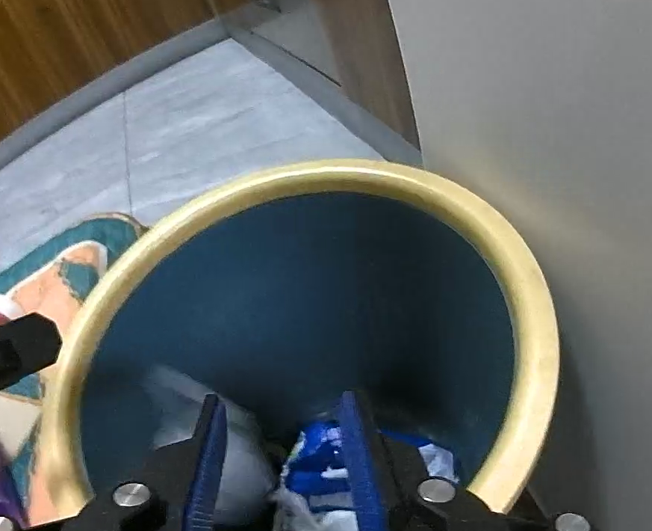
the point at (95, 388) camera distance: 0.234 m
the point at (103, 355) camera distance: 0.248 m
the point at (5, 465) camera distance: 0.216 m
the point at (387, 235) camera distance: 0.286 m
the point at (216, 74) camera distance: 1.275 m
